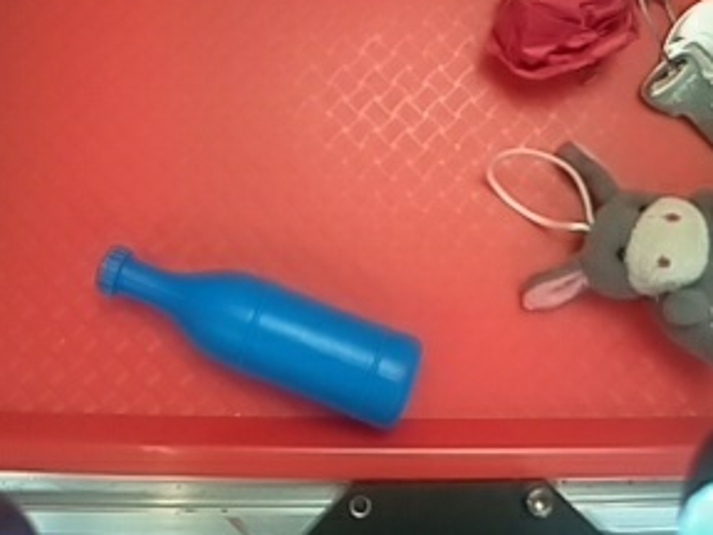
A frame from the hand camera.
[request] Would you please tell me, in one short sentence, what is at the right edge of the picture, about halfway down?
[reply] It is a grey plush animal with a pale muzzle and a loop on its head.
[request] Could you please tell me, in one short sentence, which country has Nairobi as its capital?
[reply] Nairobi is the capital of Kenya.
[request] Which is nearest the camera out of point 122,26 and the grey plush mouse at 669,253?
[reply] grey plush mouse at 669,253
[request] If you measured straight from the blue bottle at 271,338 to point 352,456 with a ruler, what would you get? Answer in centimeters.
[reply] 5.0
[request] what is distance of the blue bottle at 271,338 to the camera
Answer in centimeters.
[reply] 26.6
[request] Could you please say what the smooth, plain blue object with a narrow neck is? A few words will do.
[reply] A blue toy bottle
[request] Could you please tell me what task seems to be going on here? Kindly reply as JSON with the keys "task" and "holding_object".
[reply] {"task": "possibly picking up or sorting small items on a red surface", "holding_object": false}
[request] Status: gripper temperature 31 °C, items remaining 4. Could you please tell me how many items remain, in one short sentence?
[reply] There are 4 items remaining.
